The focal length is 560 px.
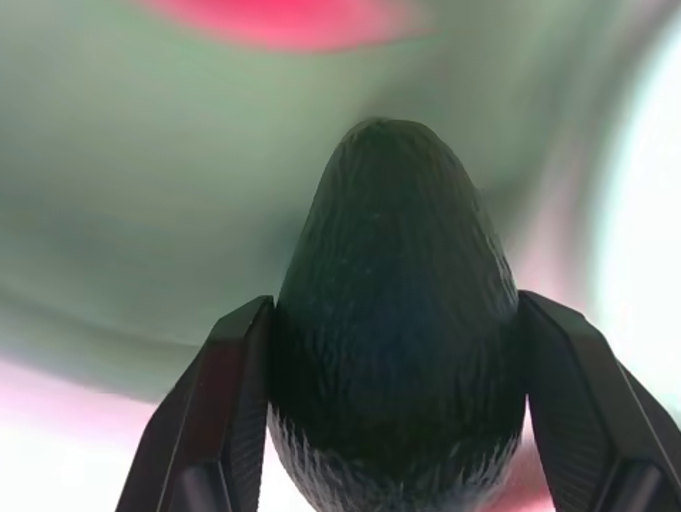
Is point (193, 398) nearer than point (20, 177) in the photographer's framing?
Yes

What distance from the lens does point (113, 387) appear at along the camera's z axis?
0.514 ft

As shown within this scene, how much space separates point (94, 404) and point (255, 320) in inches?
2.95

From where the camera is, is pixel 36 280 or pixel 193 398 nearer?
pixel 193 398

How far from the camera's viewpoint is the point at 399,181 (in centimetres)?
11.5

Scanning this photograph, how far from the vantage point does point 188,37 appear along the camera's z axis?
0.149 m

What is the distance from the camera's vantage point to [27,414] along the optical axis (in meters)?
0.152

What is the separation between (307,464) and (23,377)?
0.298ft

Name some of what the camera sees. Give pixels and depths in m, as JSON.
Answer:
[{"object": "dark green avocado", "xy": [393, 365], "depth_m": 0.098}]

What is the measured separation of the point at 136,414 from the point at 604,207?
165 millimetres

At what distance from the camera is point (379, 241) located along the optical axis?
0.356 feet

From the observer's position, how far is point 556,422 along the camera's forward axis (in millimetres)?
96

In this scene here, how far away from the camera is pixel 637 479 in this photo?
75 millimetres

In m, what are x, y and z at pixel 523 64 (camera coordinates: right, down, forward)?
(0.057, -0.059, 0.174)

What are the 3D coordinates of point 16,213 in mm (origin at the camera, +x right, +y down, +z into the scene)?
(-83, -11, 145)

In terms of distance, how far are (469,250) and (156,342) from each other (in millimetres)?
95

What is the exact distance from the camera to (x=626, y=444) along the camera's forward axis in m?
0.076

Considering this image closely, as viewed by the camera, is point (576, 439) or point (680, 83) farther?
point (680, 83)
